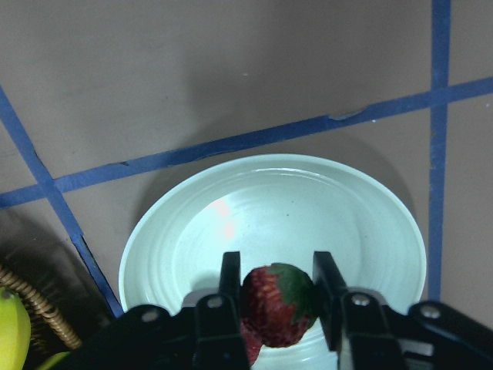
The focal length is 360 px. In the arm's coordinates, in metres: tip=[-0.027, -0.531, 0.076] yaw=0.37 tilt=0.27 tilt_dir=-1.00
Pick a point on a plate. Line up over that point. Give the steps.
Plate: pixel (271, 207)
Spot straight below the gripper: (278, 271)
Error right in the picture ≈ 0.003 m
Error up in the picture ≈ -0.009 m (measured in the arm's xy plane; from this camera angle, the point appears above the landing spot)
Picture right, in the arm's axes = (cos(yaw), sin(yaw)) = (cos(0.37), sin(0.37)) = (0.932, 0.362)
Picture up, in the arm's axes = (-sin(yaw), cos(yaw)) = (-0.362, 0.932)
Move = error right * picture right + error up * picture up = 0.003 * (0.932, 0.362) + (-0.009) * (-0.362, 0.932) = (0.006, -0.007) m
Target = tip + move = (-0.027, -0.531) + (0.006, -0.007) = (-0.021, -0.538) m
Length of the move = sqrt(0.006^2 + (-0.007)^2) = 0.009 m
Lined up already (within 0.02 m)? 0.009 < 0.02, so yes
